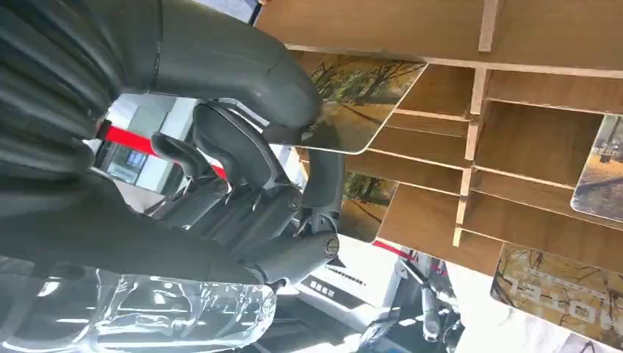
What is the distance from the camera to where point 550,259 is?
0.451 ft

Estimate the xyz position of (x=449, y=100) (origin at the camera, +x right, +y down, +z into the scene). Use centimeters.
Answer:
(5.0, -2.9, 11.6)

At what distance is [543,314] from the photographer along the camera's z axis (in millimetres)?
128

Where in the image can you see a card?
(353,107)

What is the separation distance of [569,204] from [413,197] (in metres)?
0.085

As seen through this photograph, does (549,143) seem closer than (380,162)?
Yes

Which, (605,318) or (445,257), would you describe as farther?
(445,257)

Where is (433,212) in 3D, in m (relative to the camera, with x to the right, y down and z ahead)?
(0.074, 0.021, 0.193)

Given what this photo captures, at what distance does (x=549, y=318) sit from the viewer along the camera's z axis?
12.7cm

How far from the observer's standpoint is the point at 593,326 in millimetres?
122

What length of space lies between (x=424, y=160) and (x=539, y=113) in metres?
0.047

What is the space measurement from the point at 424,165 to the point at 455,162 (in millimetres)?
28

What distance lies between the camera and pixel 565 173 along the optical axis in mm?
113

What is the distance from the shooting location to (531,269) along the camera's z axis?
0.453 ft

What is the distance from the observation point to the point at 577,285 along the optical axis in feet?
0.428

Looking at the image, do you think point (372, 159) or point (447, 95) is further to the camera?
point (372, 159)

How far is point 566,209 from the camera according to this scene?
125 millimetres
